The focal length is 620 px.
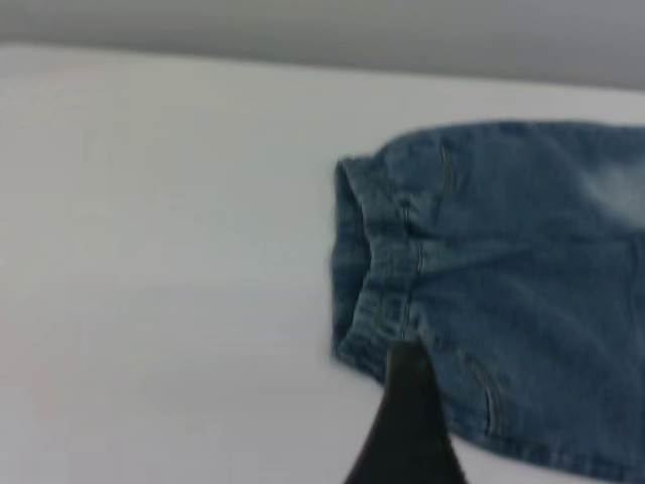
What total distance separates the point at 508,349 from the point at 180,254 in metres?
0.293

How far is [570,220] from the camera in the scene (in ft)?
1.921

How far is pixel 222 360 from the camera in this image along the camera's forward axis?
0.493m

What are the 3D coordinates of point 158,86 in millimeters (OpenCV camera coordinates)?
(-190, -182, 692)

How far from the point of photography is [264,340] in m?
0.507

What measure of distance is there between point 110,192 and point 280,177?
0.163 metres

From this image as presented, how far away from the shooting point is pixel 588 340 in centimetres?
50.7

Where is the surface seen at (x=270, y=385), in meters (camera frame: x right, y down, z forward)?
(-0.046, 0.107, 0.483)

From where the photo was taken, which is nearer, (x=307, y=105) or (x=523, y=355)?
(x=523, y=355)

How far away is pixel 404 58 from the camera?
798 mm

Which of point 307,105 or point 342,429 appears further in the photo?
point 307,105

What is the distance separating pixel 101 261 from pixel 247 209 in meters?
0.140

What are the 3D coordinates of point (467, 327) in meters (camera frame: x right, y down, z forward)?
(0.114, 0.065, 0.511)

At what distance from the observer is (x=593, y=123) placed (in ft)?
2.307

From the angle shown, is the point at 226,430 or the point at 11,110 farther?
the point at 11,110

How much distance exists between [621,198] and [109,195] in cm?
50.2

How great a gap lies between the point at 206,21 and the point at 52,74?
7.31 inches

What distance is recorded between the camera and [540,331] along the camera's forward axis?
51.7cm

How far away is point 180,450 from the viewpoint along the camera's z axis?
0.448 m

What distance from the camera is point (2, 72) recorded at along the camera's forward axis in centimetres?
68.6

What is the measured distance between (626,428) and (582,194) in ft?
0.797
